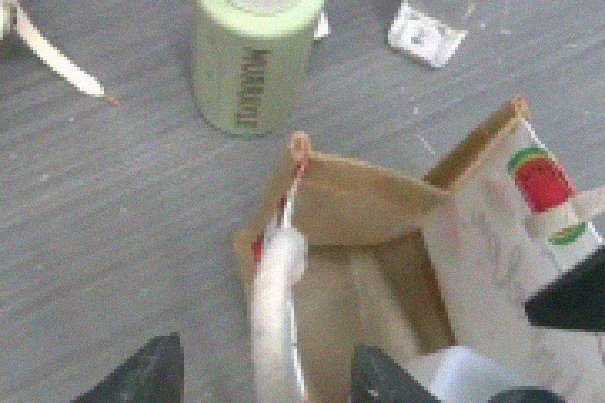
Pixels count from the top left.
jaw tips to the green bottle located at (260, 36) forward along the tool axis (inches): 8.4
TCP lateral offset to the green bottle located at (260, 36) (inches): left by 0.2
